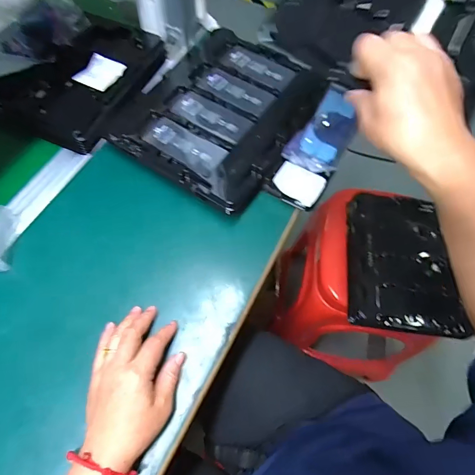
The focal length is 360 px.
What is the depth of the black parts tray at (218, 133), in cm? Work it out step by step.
Edges: (130, 101), (312, 207)
Physical span ≈ 30.4 cm
Span in pixels = √((312 − 130)² + (207 − 101)²) = 211 px
Depth = focal length × physical span ÷ span in pixels = 360 × 30.4 ÷ 211 = 51.9 cm
